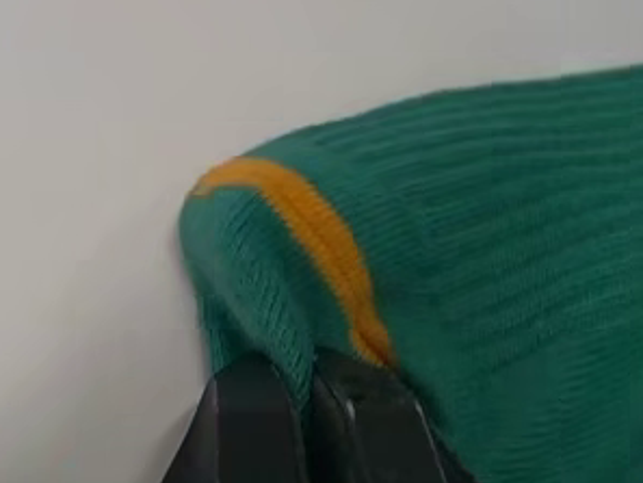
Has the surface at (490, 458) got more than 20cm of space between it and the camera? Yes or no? no
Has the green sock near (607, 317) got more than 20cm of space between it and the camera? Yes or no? no
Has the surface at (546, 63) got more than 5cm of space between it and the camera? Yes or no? yes
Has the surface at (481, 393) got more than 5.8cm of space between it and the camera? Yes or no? yes
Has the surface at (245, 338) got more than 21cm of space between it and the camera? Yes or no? no
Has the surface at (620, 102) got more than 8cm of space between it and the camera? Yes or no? yes
